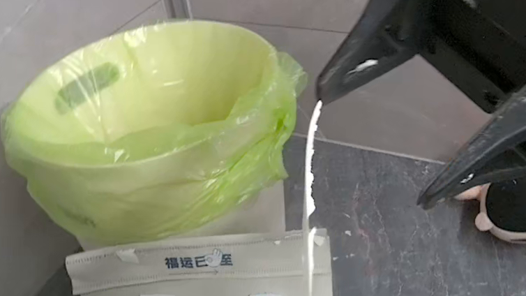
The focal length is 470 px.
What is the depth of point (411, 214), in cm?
72.2
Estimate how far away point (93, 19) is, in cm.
72.2
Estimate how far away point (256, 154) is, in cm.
43.5
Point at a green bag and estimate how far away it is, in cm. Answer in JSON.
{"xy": [148, 168], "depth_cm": 38.2}
